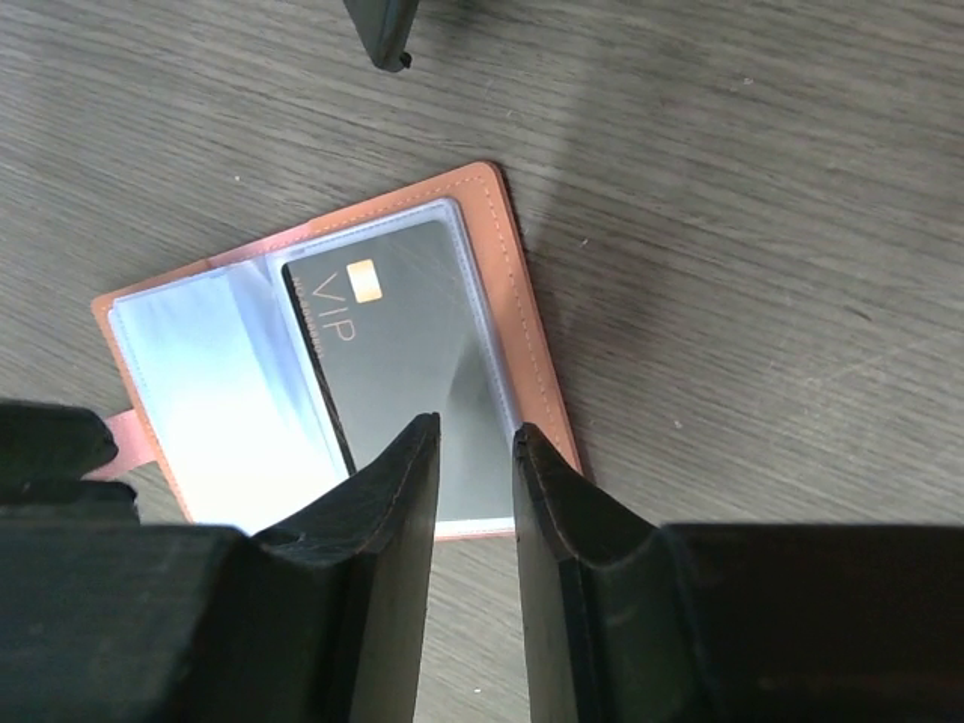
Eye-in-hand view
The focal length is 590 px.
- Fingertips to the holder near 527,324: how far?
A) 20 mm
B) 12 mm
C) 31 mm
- C
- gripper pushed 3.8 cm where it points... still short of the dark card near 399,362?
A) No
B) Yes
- A
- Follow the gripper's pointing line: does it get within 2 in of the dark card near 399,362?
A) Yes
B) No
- A
